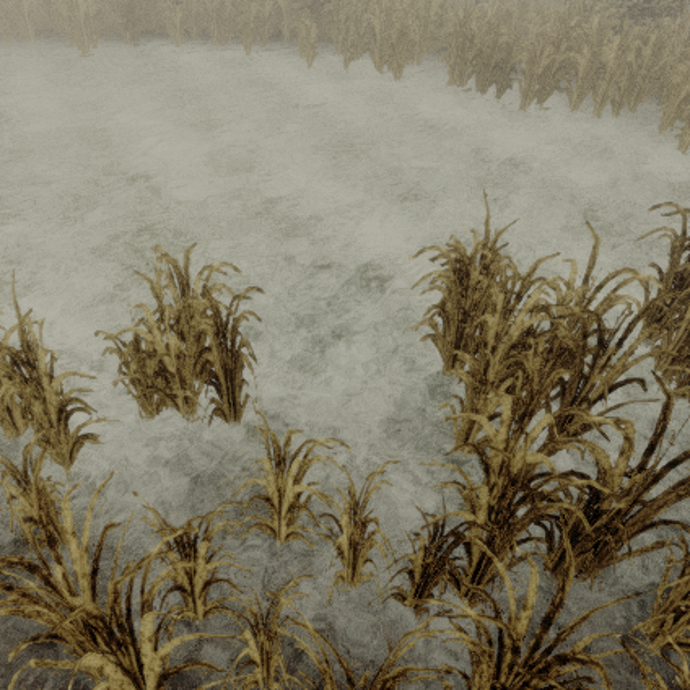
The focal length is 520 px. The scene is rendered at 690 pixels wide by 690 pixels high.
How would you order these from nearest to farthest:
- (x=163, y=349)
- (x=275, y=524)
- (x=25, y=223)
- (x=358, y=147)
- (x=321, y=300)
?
(x=275, y=524)
(x=163, y=349)
(x=321, y=300)
(x=25, y=223)
(x=358, y=147)

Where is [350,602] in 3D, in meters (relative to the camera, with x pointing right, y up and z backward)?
(0.02, -1.98, -4.08)

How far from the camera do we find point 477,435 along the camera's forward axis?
4.94 m

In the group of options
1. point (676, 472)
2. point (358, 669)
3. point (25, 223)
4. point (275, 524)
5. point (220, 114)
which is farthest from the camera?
point (220, 114)

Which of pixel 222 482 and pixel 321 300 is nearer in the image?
pixel 222 482

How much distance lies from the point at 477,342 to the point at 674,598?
244 cm

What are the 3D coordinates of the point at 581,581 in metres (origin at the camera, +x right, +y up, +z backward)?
(1.83, -1.86, -4.42)

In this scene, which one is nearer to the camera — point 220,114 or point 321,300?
point 321,300

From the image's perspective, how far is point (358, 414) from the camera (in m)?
5.54

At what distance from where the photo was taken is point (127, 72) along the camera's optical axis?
1420 cm

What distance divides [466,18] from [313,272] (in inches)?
370

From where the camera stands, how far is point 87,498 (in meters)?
4.48

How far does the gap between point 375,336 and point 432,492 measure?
2.20 metres

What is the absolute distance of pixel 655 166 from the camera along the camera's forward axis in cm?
1065

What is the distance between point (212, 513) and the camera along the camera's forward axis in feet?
10.6

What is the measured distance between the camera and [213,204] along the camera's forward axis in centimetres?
879

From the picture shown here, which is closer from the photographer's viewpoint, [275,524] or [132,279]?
[275,524]

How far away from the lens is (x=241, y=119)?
38.9 ft

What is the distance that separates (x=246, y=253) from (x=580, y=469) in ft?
16.7

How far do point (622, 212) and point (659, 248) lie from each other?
109 cm

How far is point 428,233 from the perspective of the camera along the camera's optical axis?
27.6 feet

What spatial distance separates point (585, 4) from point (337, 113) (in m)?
7.04

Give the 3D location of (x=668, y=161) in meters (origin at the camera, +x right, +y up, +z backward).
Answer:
(6.13, 3.55, -10.84)
